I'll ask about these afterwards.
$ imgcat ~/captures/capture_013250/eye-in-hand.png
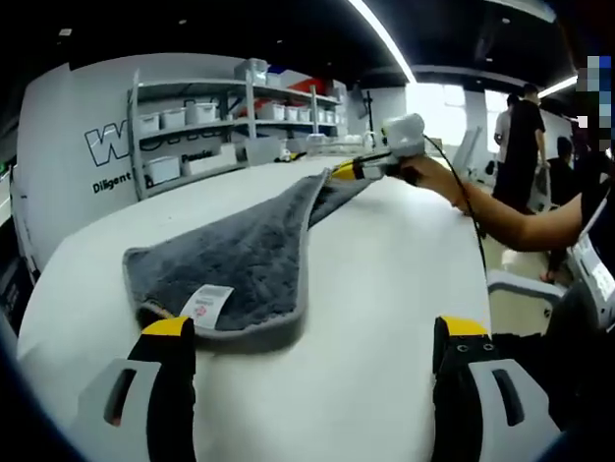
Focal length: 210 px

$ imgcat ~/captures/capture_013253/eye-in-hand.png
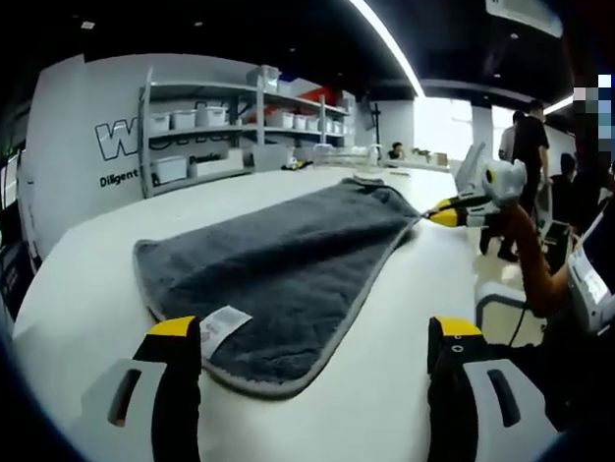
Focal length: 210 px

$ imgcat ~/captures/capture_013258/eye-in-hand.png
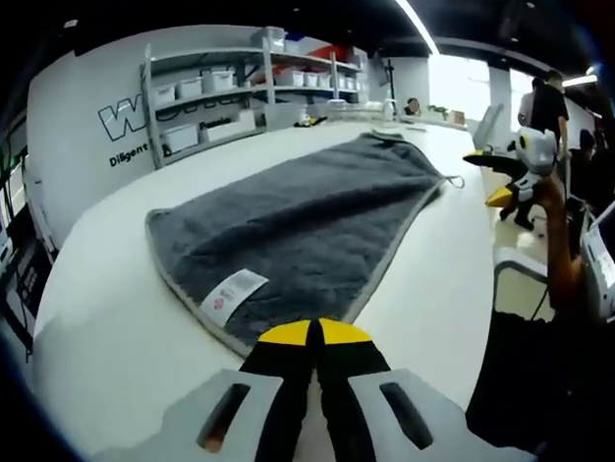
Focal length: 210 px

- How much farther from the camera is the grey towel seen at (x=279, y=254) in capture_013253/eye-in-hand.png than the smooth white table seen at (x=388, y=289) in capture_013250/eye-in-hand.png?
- 53 mm
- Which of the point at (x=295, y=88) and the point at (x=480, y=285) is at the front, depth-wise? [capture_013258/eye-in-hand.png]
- the point at (x=480, y=285)
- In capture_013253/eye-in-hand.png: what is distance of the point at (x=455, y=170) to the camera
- 4158 mm
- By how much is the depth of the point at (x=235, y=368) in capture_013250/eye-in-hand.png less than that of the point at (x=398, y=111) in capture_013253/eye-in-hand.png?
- 4934 mm
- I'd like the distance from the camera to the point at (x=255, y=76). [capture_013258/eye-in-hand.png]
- 2494 mm
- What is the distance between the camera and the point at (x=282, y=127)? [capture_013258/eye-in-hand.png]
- 2286 mm
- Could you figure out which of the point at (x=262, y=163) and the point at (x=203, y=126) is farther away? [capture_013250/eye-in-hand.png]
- the point at (x=262, y=163)
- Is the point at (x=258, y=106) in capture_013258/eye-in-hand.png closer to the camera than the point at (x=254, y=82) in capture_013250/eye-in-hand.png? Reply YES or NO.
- NO
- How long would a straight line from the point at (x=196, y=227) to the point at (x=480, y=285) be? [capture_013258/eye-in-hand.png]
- 309 mm
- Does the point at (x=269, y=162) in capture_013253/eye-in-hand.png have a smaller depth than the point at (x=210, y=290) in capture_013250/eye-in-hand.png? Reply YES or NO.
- NO
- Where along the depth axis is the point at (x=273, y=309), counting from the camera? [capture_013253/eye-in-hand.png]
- 165 mm
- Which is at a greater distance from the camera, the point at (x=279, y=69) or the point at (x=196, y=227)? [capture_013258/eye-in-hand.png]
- the point at (x=279, y=69)
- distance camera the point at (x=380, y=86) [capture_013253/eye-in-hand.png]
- 4494 mm
